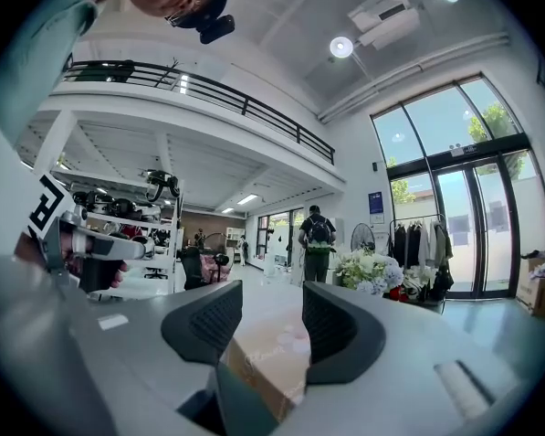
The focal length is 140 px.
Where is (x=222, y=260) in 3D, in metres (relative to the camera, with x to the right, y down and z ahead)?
(-0.717, 0.601, 1.858)

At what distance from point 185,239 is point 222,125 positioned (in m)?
5.236

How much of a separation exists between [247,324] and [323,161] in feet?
9.497

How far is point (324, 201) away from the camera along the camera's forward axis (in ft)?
11.753

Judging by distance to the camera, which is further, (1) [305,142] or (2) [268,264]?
(2) [268,264]

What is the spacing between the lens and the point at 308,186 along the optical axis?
364.2 cm

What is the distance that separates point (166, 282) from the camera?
152.8 cm

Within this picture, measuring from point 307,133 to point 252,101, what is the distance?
4.876 feet

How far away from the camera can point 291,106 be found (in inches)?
115.88

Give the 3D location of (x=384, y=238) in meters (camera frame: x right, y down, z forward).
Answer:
(2.184, 0.402, 2.215)

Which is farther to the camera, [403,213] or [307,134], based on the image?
[307,134]

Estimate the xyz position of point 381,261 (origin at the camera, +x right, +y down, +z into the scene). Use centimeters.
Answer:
(28.9, 11.8, 30.0)

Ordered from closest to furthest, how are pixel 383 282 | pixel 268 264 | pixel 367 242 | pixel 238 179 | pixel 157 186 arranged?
pixel 383 282
pixel 157 186
pixel 367 242
pixel 238 179
pixel 268 264

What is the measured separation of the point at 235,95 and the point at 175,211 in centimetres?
231.3

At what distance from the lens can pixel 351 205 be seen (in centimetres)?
294.4

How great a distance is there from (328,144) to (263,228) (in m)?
4.201

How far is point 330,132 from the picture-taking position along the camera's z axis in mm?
3584

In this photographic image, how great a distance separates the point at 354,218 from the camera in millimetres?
2830

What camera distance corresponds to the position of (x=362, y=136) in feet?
9.076

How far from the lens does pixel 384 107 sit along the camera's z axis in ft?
7.492

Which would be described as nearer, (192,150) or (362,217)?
(192,150)

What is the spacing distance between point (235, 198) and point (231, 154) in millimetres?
2224

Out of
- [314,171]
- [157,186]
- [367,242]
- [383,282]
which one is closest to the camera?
[383,282]
